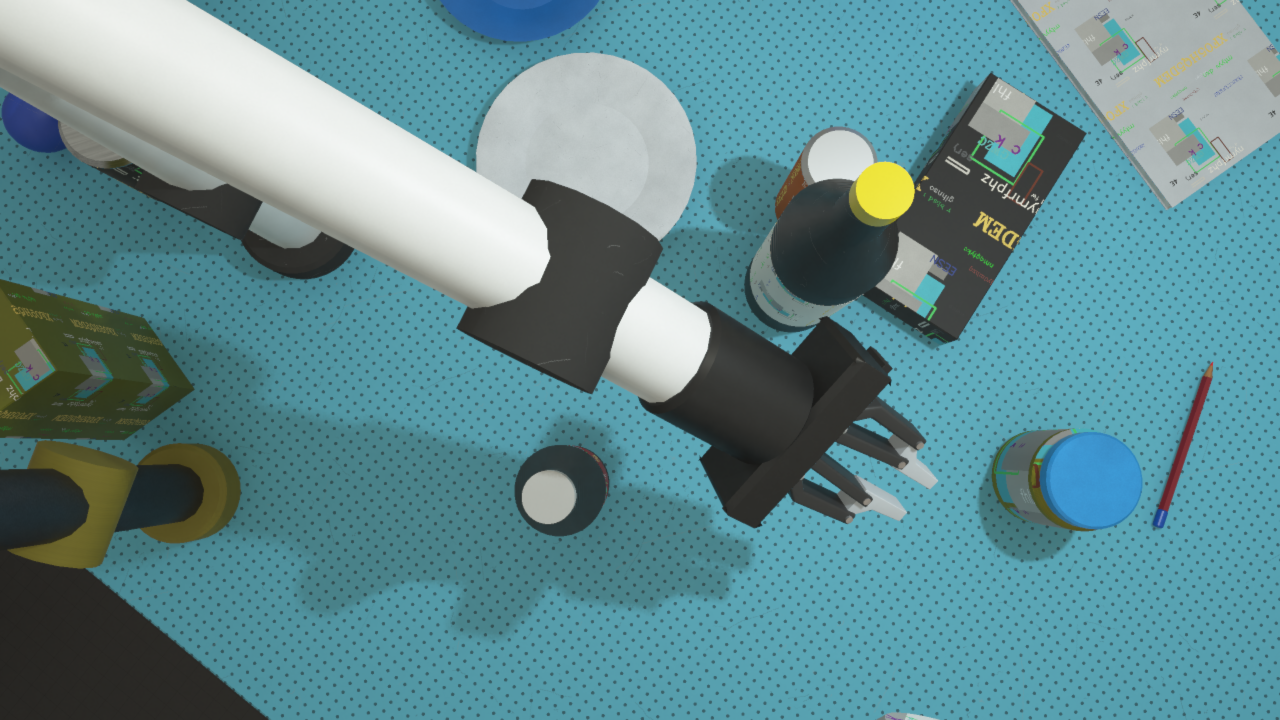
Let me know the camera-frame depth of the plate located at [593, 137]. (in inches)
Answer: About 32.1 inches from the camera.
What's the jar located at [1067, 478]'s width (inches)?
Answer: 2.7 inches or so.
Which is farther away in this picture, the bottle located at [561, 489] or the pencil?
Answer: The pencil is the farther one.
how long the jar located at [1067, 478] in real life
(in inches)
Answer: 4.3 inches, roughly.
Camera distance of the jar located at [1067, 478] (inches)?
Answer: 27.3 inches.
